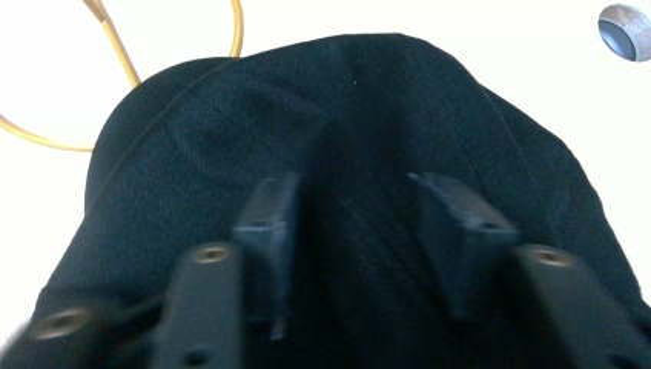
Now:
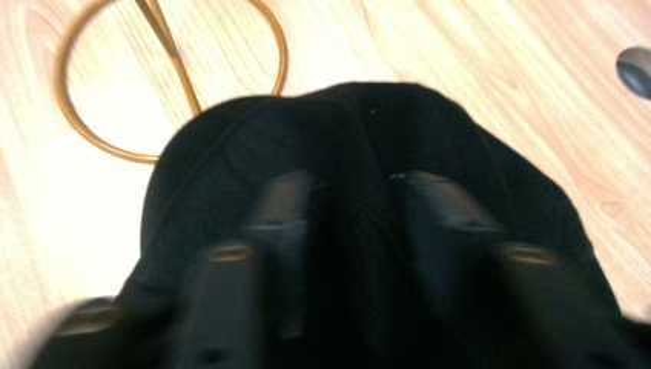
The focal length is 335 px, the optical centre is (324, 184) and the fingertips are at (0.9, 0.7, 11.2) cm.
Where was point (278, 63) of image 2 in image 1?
[234, 22]
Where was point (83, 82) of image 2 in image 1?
out of view
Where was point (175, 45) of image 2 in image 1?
[105, 5]
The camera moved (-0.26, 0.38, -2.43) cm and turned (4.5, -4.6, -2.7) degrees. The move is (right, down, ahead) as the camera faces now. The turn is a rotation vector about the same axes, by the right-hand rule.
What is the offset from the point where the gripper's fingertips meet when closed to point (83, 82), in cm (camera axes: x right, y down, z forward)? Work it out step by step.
Match in image 1: out of view, so can't triangulate
Depth: about 22.8 cm
Right of the camera: about -16.6 cm
Down from the camera: about -7.0 cm
Offset = (right, down, depth) - fingertips = (-16.6, -7.0, 22.8) - (0.9, 0.7, 11.2) = (-17.5, -7.7, 11.6) cm
Between the fingers? no
